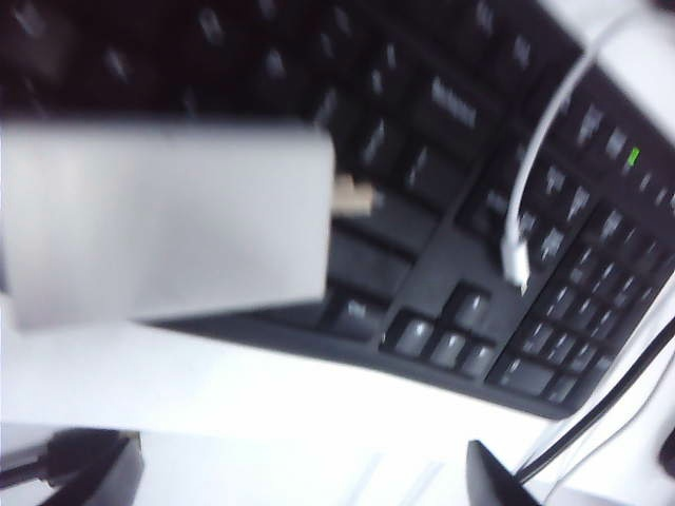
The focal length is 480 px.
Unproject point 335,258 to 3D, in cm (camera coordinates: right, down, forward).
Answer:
(-0.4, 0.2, 16.1)

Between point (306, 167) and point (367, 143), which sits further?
point (367, 143)

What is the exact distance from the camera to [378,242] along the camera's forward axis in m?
0.165

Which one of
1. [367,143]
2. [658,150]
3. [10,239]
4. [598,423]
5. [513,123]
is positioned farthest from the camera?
[598,423]

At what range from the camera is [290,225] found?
0.367 ft

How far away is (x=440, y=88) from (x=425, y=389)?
142mm

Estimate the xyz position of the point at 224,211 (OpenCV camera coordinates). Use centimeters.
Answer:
(-2.7, -0.9, 10.4)

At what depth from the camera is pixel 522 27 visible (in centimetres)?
15.8

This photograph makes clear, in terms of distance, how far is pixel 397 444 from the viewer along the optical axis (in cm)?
24.0

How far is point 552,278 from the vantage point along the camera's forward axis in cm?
21.0

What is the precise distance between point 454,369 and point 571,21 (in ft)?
0.479

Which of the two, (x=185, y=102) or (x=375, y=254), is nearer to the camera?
(x=185, y=102)

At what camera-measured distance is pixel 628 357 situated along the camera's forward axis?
0.938 feet

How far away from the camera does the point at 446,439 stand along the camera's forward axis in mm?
254

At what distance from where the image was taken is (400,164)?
15.7cm

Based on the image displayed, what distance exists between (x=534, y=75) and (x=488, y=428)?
0.611ft

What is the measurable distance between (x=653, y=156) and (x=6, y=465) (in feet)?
1.043

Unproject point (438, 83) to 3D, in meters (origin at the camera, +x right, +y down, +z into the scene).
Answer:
(0.029, -0.054, 0.152)

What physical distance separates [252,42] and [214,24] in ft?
0.034

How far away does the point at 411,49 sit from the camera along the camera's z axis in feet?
0.475

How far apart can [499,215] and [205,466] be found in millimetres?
198

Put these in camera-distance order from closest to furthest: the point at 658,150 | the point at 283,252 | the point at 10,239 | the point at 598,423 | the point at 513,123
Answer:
the point at 10,239
the point at 283,252
the point at 513,123
the point at 658,150
the point at 598,423
